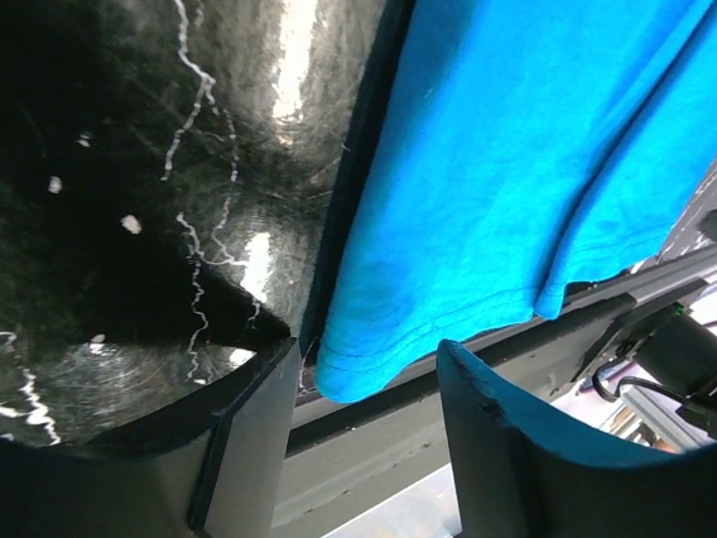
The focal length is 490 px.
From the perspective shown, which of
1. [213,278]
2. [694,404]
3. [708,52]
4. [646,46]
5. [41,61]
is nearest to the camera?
[41,61]

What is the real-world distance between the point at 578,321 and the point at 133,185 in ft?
1.022

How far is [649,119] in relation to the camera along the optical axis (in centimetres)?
16.6

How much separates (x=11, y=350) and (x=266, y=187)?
0.060 m

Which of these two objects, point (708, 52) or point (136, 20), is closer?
point (136, 20)

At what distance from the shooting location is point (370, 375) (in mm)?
159

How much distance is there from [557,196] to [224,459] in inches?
5.62

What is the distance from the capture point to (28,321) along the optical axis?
3.74 inches

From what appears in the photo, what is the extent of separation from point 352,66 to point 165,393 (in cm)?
9.6

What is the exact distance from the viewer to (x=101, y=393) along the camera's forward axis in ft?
0.388

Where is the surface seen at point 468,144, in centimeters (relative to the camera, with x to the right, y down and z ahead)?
(2.8, -3.2, 12.6)

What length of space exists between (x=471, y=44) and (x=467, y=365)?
69 millimetres

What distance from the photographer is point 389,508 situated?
0.349 m

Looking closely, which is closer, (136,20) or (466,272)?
(136,20)

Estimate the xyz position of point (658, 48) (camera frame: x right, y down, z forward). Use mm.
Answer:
(89, -65, 144)

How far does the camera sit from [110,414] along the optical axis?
12.5 cm

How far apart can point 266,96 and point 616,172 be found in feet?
0.462

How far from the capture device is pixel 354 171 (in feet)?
0.390

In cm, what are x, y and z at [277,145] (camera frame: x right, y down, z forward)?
(-1.7, -2.5, 10.2)

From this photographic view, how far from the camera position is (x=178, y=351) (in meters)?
0.124

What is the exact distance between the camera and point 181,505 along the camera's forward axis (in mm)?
66

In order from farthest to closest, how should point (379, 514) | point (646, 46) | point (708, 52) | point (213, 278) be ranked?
point (379, 514), point (708, 52), point (646, 46), point (213, 278)

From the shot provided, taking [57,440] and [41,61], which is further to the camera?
[57,440]
